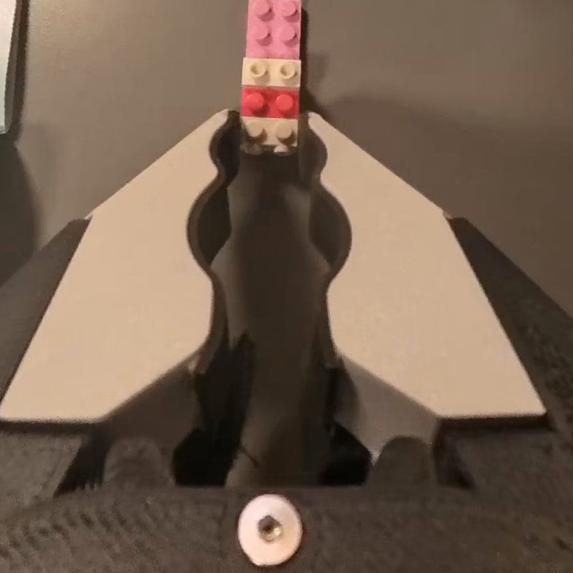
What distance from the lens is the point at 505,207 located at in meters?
0.150

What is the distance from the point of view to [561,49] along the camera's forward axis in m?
0.150

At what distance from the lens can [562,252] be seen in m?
0.151

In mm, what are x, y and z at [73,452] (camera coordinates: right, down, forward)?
(-24, 17, 65)

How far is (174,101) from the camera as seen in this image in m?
0.146

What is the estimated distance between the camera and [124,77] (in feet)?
0.476

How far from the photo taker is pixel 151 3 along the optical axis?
5.70 inches

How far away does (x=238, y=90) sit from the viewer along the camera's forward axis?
0.481ft

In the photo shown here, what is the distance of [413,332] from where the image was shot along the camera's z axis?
78mm

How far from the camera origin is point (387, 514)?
58 millimetres

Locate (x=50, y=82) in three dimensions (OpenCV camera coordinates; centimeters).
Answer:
(-7.0, -6.2, 14.5)
